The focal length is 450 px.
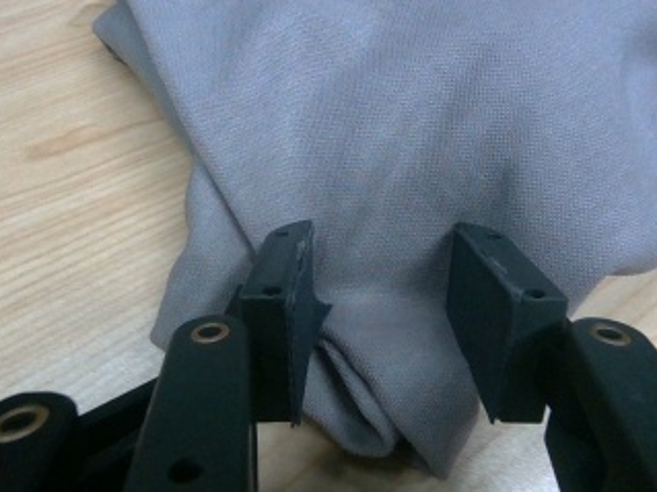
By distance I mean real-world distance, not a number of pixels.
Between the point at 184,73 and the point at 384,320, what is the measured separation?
0.073 meters

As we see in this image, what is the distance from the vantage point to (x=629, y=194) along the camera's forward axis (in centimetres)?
9.4

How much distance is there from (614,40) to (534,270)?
0.081 metres

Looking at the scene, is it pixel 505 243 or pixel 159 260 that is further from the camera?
pixel 159 260

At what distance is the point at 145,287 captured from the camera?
4.58 inches

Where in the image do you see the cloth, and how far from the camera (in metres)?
[441,124], 0.096 metres

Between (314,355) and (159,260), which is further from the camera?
(159,260)

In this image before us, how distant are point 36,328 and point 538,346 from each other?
11.3cm

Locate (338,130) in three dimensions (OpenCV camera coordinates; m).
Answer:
(0.002, -0.025, 0.098)

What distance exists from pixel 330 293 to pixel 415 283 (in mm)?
19

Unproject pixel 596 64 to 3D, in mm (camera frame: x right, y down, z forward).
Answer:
(64, -43, 104)

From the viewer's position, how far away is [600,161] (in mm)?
94

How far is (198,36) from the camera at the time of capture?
110 mm

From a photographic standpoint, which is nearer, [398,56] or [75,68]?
[398,56]

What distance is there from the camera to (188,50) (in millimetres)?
108

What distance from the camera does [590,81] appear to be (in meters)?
0.102

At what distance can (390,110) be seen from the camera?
97 mm

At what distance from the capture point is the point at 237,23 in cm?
10.9
